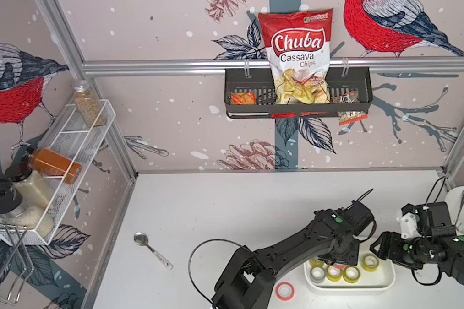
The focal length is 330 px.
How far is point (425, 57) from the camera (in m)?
0.960
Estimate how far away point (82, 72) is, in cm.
93.0
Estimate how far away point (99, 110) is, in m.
0.875
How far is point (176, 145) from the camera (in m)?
1.189
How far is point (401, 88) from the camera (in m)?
1.050
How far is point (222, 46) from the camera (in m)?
0.937
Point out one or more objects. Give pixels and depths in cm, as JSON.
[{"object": "clear white core tape roll", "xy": [318, 274], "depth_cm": 95.2}, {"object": "small snack packet", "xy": [343, 118], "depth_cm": 91.3}, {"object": "black lid spice jar", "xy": [2, 196], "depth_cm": 58.7}, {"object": "clear spice jar", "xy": [90, 102], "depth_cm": 85.8}, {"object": "Chuba cassava chips bag", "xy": [297, 43], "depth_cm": 82.0}, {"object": "white wire spice rack", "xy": [34, 214], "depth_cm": 64.4}]
